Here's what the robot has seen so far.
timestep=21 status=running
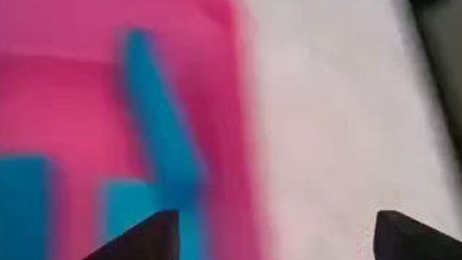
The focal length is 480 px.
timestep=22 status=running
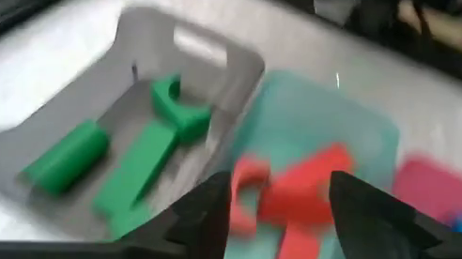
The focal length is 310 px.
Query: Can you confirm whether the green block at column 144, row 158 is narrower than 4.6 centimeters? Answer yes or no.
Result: Yes.
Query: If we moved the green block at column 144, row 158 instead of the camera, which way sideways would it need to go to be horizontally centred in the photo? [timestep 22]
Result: Right.
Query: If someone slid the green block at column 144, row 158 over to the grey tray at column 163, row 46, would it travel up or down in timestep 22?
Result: Up.
